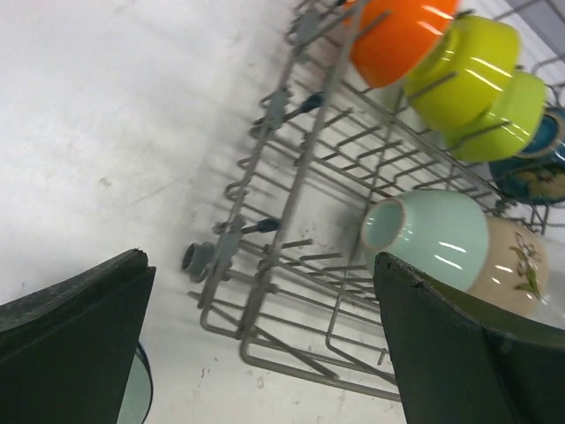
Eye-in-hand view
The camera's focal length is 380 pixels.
If you measured from the camera, how much farther would the dark blue bowl seen at (554, 159) be than the surface at (398, 41), in millimeters? Answer in a sentence. With the surface at (398, 41) set to zero depth, the dark blue bowl seen at (554, 159) sits at 109 millimetres.
Of the pale green bowl seen at (431, 238) and the surface at (366, 104), which one is farther from the camera? Answer in a sentence. Given the surface at (366, 104) and the pale green bowl seen at (431, 238), the farther one from the lens is the surface at (366, 104).
Tell me the distance between the camera and the orange bowl seen at (400, 35). Answer in millimeters. Answer in a sentence. The camera is separated from the orange bowl seen at (400, 35) by 307 millimetres.
From where this photo was taken, how far away is the surface at (508, 177), in millimeters? Answer in a sentence. Measured from the camera, the surface at (508, 177) is 457 millimetres away.
The surface at (55, 337) or the surface at (536, 251): which one is nearer the camera? Answer in a sentence. Depth-wise, of the surface at (55, 337) and the surface at (536, 251), the nearer is the surface at (55, 337).
Tell me the distance from the viewpoint to the surface at (358, 65). Answer in millimeters. Answer in a sentence. The surface at (358, 65) has a depth from the camera of 345 millimetres.
